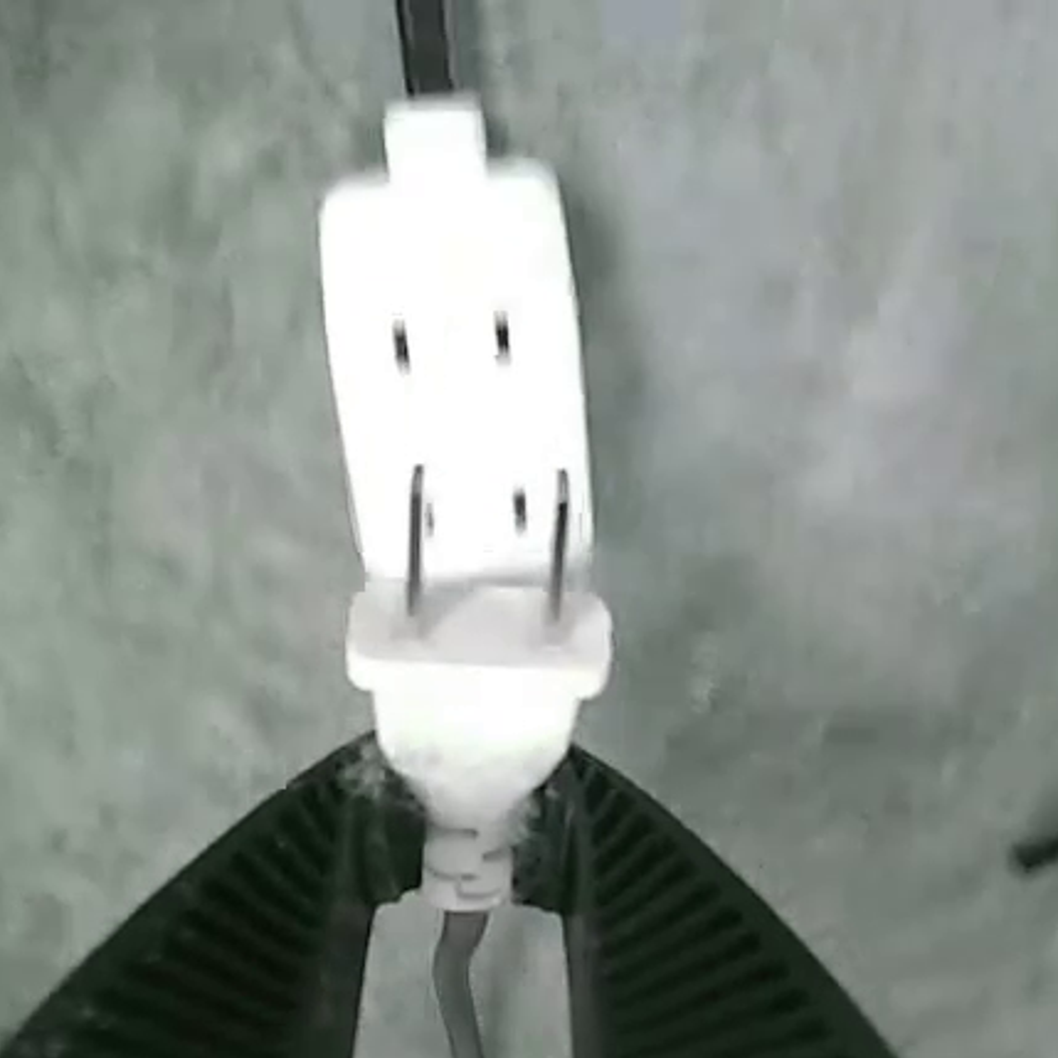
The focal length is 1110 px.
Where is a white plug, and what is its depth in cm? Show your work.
Position in the image: (477, 627)
Opposite edges: (443, 97), (496, 904)
Apparent size = √((496 - 443)² + (904 - 97)²) = 809 px
Actual size ≈ 9.3 cm
Distance = focal length × actual size / apparent size = 1110 × 9.3 / 809 = 12.8 cm
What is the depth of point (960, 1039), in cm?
20.2
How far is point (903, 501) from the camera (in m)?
0.158
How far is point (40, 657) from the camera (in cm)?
17.0
